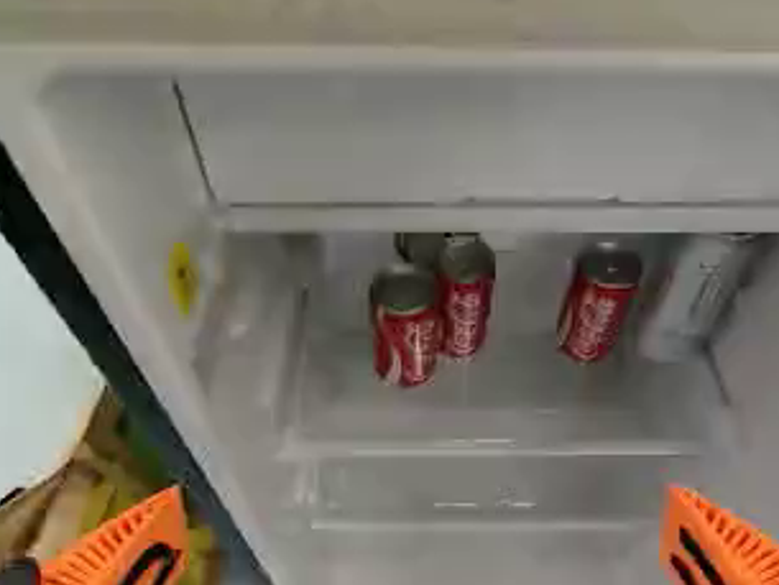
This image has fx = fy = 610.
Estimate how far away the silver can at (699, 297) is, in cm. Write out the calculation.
Real size ~ 5.5 cm
Endpoints: (667, 281), (724, 310)
Size in pixels = sqrt((724 - 667)**2 + (310 - 281)**2) = 64 px
Depth = focal length * real size / size in pixels = 610 * 5.5 / 64 = 52.4 cm
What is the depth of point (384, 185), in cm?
29.8
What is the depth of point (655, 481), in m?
0.653
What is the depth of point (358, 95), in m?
0.254
